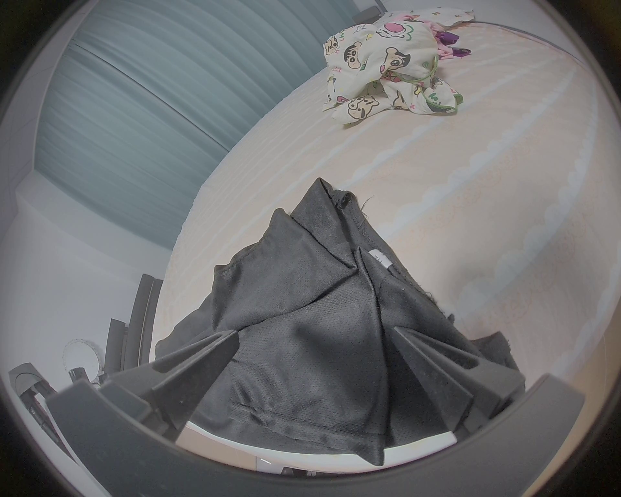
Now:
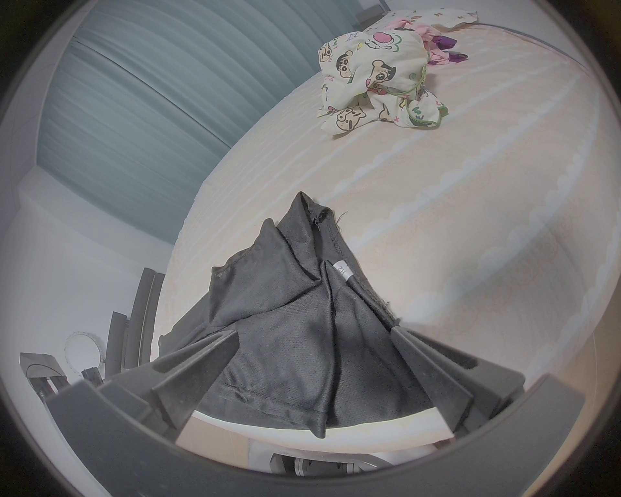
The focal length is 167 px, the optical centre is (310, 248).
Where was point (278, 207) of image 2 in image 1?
[288, 199]
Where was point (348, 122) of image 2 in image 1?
[361, 111]
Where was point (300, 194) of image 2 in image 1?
[319, 179]
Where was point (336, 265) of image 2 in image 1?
[371, 253]
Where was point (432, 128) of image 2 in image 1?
[450, 114]
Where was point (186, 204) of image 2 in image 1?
[185, 209]
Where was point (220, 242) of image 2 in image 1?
[221, 241]
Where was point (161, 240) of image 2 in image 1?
[160, 246]
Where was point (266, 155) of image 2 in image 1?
[269, 151]
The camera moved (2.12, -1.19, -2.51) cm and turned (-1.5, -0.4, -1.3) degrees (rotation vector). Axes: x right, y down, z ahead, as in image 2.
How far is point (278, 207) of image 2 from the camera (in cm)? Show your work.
Match in image 1: (288, 199)
Lens distortion: small
With the camera's turn undone = (288, 199) rotated by (1.5, 0.4, 1.3) degrees = (290, 194)
Shift in y = 194 - 207 = -13 px
Pixels from centre = 194 - 248 = -54 px
Depth = (focal length * move down - pixels from centre * move ahead) / shift = (167 * (-1.19) - (-54) * (-2.51)) / (-13) = (-198.73 - 135.54) / (-13) = -334.27 / (-13) = 25.7 cm
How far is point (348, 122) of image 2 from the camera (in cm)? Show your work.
Match in image 1: (361, 111)
Lens distortion: too large to triangulate
Estimated depth ~ 21.7 cm
